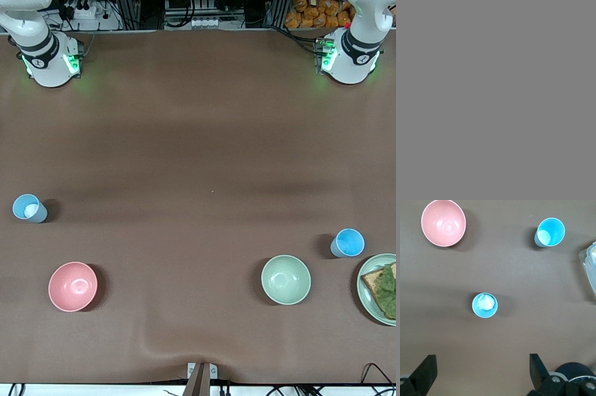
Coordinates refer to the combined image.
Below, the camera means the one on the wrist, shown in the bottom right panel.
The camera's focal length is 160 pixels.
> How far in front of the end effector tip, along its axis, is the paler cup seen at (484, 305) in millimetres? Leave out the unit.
368
